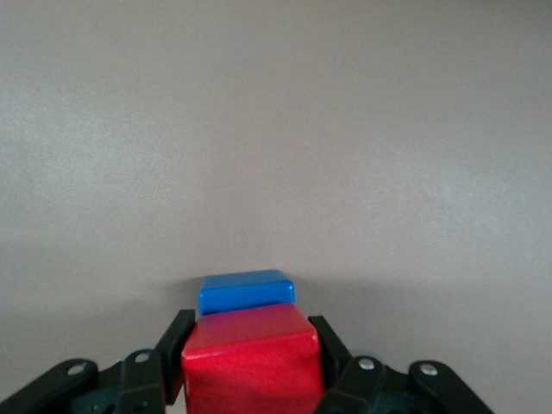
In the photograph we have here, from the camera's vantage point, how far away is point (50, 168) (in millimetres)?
200

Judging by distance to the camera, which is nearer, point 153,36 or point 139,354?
point 139,354

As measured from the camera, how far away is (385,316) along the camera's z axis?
0.757ft

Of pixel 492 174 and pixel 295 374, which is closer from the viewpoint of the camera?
pixel 295 374

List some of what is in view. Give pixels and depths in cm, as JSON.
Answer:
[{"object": "red block", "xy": [253, 362], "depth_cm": 12.6}, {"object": "blue cube", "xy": [246, 291], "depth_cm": 17.1}]

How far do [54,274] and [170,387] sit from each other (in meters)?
0.125

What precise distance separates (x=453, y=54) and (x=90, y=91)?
25.5 cm

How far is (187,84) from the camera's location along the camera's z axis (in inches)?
8.47

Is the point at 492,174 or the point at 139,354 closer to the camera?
the point at 139,354

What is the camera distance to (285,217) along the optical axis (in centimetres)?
22.2

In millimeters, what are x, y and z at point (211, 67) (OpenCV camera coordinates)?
(-44, -92, 218)

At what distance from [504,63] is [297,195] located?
194mm

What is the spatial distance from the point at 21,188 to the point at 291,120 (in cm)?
17.1

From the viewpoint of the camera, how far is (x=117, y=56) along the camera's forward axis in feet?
0.686

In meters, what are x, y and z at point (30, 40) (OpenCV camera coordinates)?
(-0.151, -0.102, 0.201)

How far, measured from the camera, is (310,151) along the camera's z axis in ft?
0.743

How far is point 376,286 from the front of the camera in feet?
0.756

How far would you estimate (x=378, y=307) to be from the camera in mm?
230
